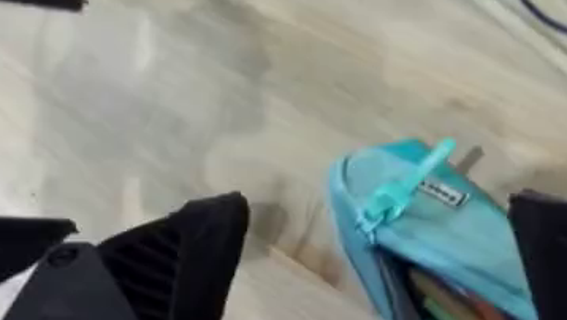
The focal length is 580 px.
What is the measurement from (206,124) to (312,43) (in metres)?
0.098

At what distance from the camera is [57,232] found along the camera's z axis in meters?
0.236

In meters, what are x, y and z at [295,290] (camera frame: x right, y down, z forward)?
(0.009, 0.088, 0.394)

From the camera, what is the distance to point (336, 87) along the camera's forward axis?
397 millimetres

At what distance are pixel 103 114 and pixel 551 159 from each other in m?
0.332

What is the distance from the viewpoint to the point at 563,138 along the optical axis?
0.333 m

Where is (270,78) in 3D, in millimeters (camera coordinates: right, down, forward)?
(-8, -58, 419)

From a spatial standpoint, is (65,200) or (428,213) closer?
(428,213)

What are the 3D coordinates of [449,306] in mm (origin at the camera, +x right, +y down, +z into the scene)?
(93, 83, 315)

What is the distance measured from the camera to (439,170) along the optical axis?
0.336m

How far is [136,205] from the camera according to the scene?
1.484 feet

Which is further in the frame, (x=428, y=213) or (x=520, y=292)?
(x=428, y=213)

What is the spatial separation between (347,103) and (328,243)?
0.095m

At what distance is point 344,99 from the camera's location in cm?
39.4

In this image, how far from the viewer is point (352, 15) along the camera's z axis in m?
0.399

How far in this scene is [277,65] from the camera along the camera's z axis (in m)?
0.418

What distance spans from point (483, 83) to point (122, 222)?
0.926ft

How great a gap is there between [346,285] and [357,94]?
12.9 cm

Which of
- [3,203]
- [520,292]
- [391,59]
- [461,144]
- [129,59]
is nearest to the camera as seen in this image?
[520,292]

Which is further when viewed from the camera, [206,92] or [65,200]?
[65,200]

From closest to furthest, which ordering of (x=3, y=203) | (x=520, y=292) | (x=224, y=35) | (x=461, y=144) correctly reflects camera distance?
1. (x=520, y=292)
2. (x=461, y=144)
3. (x=224, y=35)
4. (x=3, y=203)

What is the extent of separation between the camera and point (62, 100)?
492mm

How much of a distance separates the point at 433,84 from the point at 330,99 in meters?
0.072
